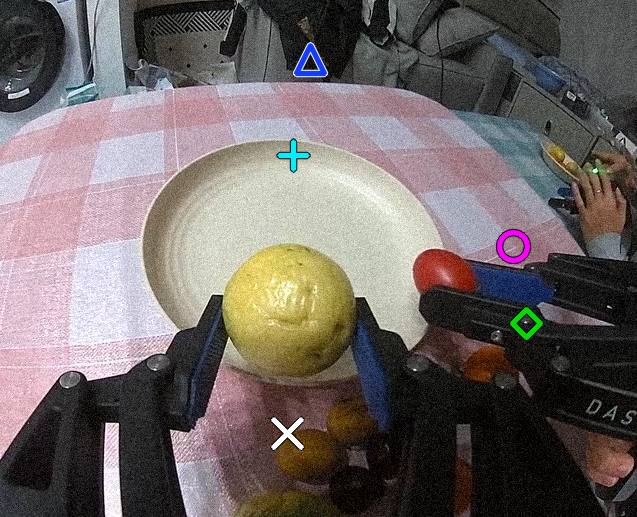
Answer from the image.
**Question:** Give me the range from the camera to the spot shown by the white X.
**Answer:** 0.138 meters

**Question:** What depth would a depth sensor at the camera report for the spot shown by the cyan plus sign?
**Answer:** 0.247 meters

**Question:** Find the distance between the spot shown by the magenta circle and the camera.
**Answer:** 0.264 meters

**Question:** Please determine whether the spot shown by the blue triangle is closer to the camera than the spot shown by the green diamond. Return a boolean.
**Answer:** False

